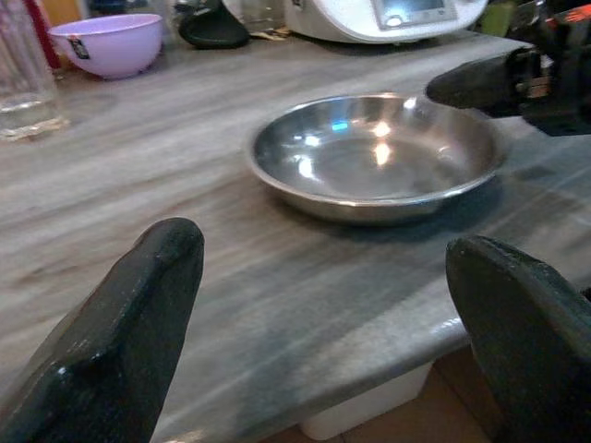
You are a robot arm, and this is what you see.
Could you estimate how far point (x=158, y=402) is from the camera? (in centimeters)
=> 7.5 centimeters
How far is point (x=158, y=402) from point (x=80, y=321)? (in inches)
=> 1.0 inches
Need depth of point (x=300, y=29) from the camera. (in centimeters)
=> 57.0 centimeters
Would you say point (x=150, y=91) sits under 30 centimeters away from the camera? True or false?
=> False
